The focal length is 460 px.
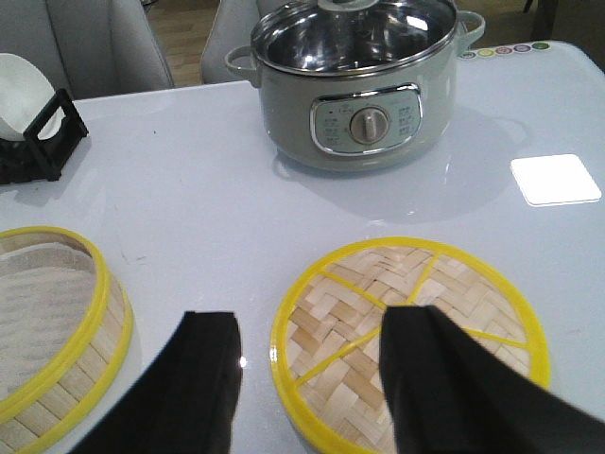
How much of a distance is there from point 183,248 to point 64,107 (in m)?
0.336

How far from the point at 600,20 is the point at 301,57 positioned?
3.629ft

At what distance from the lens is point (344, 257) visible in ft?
1.476

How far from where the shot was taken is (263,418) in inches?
14.58

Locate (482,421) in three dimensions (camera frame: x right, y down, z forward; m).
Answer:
(0.029, 0.032, 0.073)

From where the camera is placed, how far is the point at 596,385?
35.5 cm

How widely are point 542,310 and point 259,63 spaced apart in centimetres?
37.8

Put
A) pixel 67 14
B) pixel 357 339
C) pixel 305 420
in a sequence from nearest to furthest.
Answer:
pixel 305 420
pixel 357 339
pixel 67 14

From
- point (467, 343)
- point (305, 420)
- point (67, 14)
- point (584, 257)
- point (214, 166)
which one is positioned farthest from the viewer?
point (67, 14)

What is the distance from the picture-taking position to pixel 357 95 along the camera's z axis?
476 millimetres

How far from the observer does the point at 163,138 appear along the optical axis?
27.37 inches

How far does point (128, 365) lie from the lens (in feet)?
1.381

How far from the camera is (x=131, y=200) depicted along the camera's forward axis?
0.597m

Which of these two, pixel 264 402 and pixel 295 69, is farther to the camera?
pixel 295 69

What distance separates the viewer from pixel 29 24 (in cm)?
90.0

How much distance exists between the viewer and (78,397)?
38.0 centimetres

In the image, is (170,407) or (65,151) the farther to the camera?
(65,151)

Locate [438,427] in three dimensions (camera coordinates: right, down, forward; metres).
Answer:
(0.022, 0.034, 0.075)

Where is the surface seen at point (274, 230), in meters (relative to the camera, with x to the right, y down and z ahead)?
(-0.028, 0.016, 0.522)

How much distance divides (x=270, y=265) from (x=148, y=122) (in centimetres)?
37.9

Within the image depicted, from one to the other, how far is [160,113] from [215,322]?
70.2 centimetres

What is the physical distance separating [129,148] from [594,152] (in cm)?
60.9
